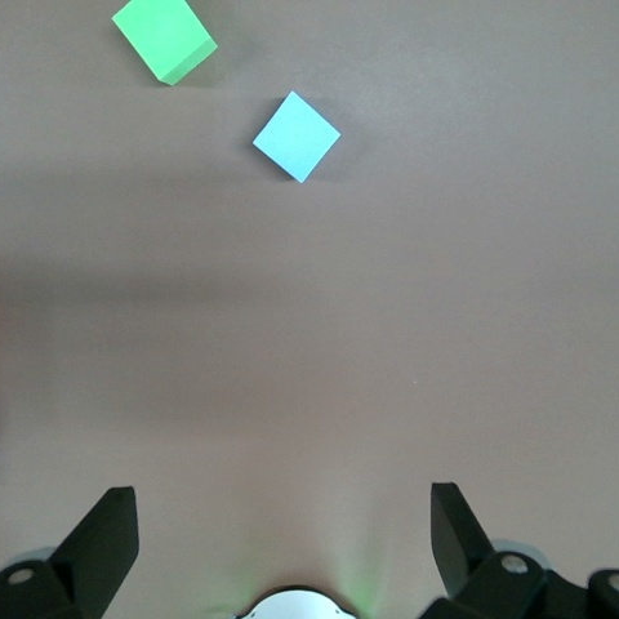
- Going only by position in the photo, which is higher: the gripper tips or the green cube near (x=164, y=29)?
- The green cube near (x=164, y=29).
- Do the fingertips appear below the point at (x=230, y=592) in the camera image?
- No.
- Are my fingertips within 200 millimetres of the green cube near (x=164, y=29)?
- No.
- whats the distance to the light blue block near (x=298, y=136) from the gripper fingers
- 0.378 metres.
